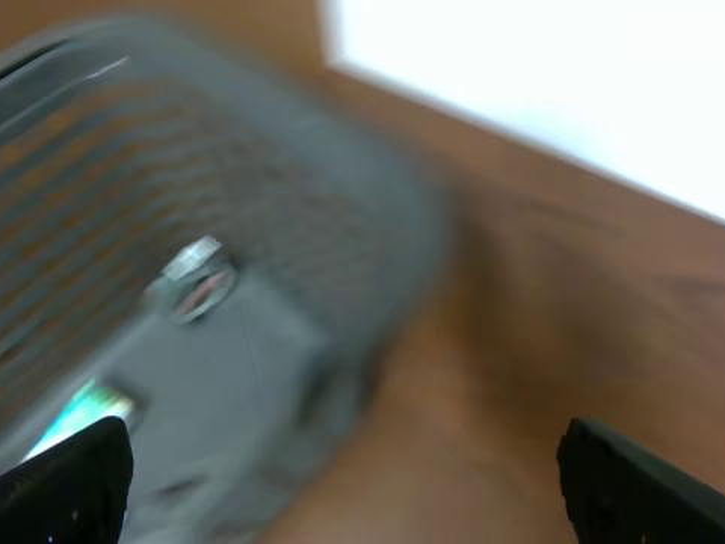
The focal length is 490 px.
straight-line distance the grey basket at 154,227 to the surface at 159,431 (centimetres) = 17.8
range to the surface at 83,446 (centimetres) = 8.1
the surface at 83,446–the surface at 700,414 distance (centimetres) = 48.7
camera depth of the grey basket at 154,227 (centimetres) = 42.7
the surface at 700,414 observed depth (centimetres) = 42.5
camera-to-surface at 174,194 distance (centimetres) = 41.8
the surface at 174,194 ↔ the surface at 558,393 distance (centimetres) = 38.1
